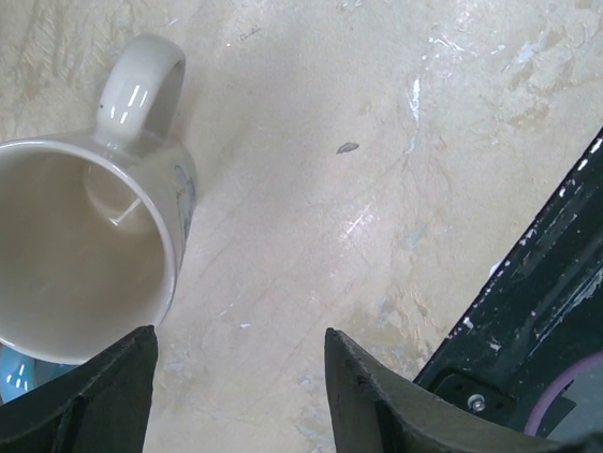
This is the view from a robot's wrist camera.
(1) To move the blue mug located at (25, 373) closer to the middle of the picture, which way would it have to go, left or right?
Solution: Right
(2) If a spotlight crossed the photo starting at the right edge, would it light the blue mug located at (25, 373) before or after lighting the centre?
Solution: After
